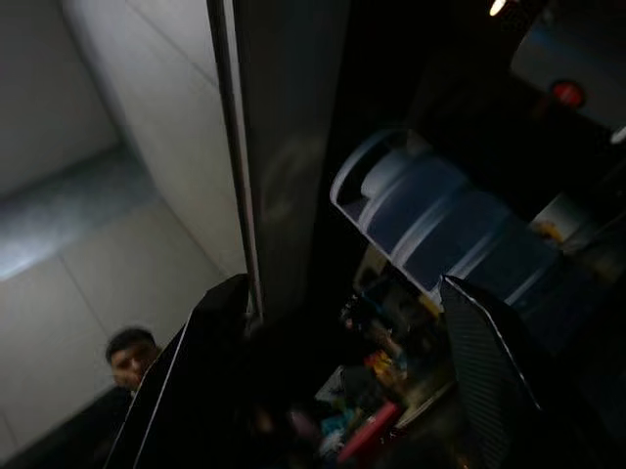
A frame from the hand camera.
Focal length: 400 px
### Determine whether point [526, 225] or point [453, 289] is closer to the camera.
point [453, 289]

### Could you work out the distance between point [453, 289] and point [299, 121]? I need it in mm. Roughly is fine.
802

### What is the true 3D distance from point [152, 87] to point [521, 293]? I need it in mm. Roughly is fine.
951

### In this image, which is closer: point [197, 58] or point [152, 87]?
point [197, 58]

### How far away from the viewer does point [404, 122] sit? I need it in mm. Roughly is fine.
832

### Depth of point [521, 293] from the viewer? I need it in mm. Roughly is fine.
628

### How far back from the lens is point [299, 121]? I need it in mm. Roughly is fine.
862

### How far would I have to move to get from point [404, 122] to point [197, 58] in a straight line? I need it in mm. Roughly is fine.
427

